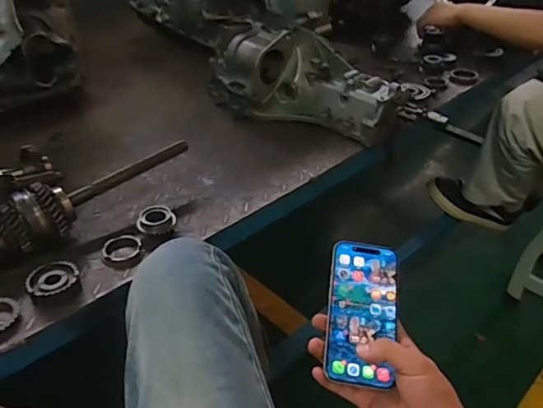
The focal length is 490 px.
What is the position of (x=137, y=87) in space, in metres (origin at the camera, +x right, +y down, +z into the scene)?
(-0.307, -0.267, 1.121)

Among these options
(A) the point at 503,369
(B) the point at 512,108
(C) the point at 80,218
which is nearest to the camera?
(C) the point at 80,218

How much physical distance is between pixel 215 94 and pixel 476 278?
92.5 cm

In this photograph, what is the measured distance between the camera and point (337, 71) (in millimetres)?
936

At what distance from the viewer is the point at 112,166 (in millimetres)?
822

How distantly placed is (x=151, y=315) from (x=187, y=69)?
87.6 cm

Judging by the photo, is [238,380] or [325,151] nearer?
[238,380]

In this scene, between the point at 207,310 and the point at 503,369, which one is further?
the point at 503,369

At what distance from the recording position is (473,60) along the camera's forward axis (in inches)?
47.94

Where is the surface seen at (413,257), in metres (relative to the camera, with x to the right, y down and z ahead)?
(0.407, 0.155, 1.401)

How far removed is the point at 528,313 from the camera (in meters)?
1.37

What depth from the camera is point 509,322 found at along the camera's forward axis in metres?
1.35

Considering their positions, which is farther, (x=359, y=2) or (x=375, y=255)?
(x=359, y=2)

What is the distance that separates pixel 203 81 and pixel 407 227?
1.19 m

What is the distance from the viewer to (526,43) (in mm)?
1053

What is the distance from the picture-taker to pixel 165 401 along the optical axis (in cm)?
46.7

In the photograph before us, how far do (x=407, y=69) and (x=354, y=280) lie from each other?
808 millimetres

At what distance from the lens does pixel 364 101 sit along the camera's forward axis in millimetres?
855

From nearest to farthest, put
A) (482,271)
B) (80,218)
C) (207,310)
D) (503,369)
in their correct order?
1. (207,310)
2. (80,218)
3. (503,369)
4. (482,271)

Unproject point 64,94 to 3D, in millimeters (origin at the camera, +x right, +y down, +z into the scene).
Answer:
(-444, -236, 1047)

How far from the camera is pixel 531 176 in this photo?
46.27 inches

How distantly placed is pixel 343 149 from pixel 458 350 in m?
0.75

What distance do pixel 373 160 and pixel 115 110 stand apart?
1.763 feet
